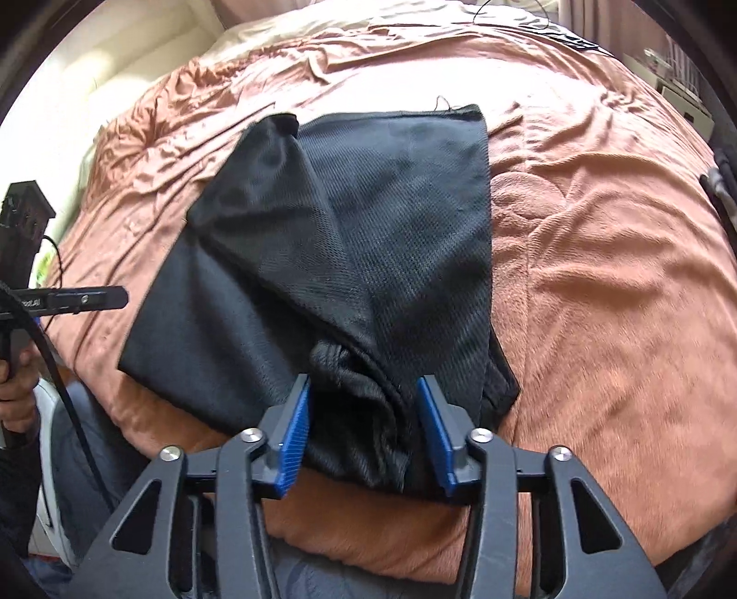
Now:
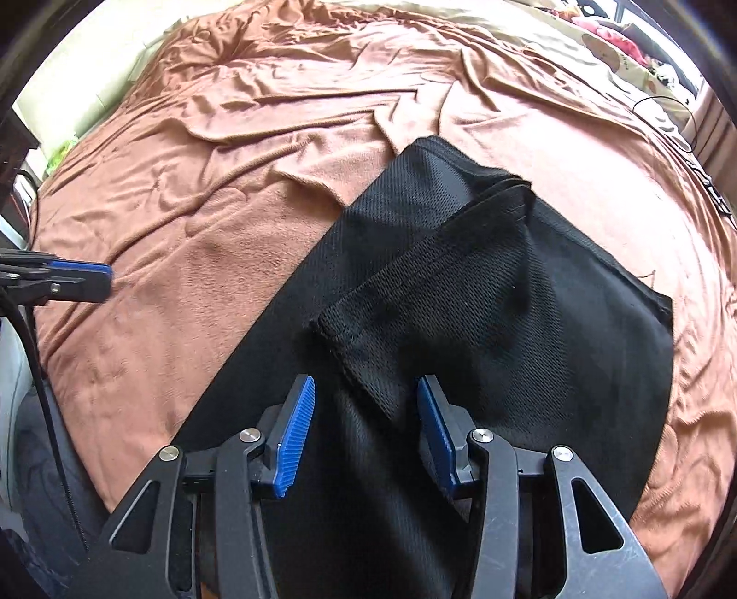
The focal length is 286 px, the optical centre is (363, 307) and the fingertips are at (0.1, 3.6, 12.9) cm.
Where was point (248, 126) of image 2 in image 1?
[174, 172]
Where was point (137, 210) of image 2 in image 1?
[121, 247]
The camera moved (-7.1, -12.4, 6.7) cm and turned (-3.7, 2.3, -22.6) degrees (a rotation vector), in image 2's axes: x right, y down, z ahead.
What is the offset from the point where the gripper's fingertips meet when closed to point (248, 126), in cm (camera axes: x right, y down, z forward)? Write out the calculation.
Same point in image 1: (174, 172)
Lens distortion: too large to triangulate
Depth: about 19.5 cm
Right of the camera: about -9.9 cm
Down from the camera: about -15.7 cm
Offset = (right, down, depth) - fingertips = (-9.9, -15.7, 19.5) - (0.1, 3.6, 12.9) = (-10.0, -19.3, 6.6) cm
If I closed now, would that point be between the fingertips? no
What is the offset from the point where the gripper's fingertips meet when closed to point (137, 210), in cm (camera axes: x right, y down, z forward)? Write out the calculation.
Same point in image 1: (121, 247)
Lens distortion: too large to triangulate
Depth: about 15.7 cm
Right of the camera: about -17.3 cm
Down from the camera: about -7.4 cm
Offset = (right, down, depth) - fingertips = (-17.3, -7.4, 15.7) - (0.1, 3.6, 12.9) = (-17.4, -11.0, 2.8) cm
If I closed now, would that point be between the fingertips? no
